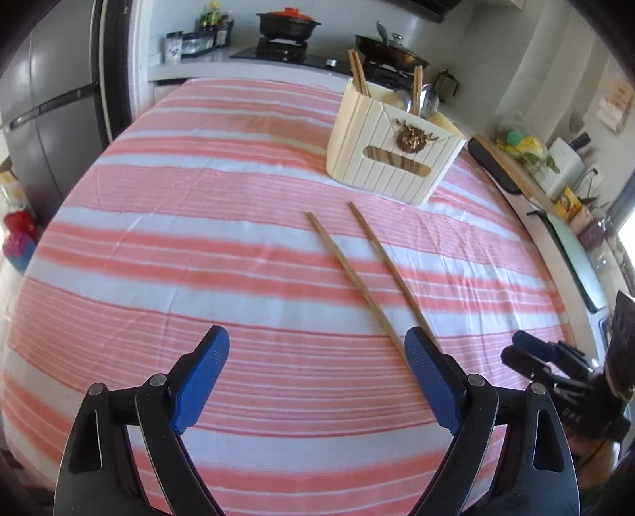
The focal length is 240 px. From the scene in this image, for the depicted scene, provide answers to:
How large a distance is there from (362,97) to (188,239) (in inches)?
9.14

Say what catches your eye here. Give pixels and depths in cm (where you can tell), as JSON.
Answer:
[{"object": "cream utensil holder", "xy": [392, 155], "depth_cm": 27.0}, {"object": "black pot", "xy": [287, 24]}]

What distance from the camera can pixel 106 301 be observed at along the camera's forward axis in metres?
0.150

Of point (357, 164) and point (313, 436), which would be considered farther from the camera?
point (357, 164)

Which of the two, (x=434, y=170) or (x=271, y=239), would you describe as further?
(x=434, y=170)

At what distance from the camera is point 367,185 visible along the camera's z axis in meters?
0.311

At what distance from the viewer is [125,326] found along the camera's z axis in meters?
0.146

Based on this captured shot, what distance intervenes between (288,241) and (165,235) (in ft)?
0.400

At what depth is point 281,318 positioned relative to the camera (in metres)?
0.189

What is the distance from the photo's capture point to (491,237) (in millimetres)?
348

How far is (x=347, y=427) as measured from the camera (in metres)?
0.148

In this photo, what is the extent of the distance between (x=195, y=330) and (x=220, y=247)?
0.080m

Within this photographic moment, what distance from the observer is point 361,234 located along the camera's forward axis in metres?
0.264

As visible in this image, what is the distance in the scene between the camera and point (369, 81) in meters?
0.638

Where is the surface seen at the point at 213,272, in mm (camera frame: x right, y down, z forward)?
(-87, 8, 196)

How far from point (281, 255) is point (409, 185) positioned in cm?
20.1

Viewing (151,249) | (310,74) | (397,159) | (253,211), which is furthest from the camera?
(310,74)

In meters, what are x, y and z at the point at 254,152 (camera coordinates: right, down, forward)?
(-0.085, -0.153, 0.308)
